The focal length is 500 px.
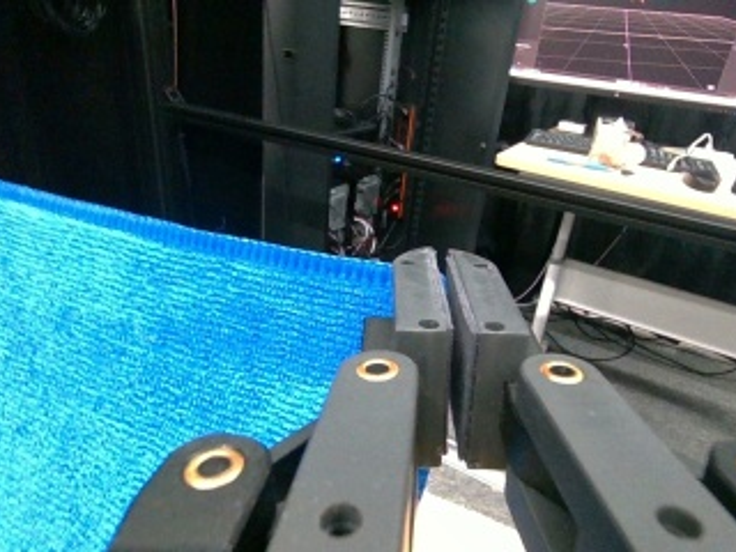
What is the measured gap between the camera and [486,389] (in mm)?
80

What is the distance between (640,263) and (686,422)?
0.567 meters

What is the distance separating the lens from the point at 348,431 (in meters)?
0.061

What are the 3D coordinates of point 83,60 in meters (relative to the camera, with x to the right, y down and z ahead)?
(-0.671, -0.511, 1.222)

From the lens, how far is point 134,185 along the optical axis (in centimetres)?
143.2

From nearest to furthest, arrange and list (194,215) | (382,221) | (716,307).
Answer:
(716,307), (194,215), (382,221)

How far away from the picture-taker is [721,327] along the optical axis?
51.82 inches

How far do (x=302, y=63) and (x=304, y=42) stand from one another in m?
0.053

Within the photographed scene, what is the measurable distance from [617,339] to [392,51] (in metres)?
1.357

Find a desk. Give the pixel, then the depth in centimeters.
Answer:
(723, 194), 95.0 centimeters

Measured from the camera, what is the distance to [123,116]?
134.7 centimetres

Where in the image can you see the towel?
(86, 369)

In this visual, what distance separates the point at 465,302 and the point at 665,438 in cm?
161.1

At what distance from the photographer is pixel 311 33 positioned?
4.355 ft

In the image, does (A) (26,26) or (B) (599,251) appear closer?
(A) (26,26)

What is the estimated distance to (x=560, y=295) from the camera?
5.006 feet

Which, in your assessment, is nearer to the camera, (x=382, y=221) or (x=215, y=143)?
(x=215, y=143)

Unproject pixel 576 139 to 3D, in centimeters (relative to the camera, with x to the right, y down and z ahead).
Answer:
(53.3, -35.0, 124.2)

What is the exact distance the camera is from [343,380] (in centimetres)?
7.0
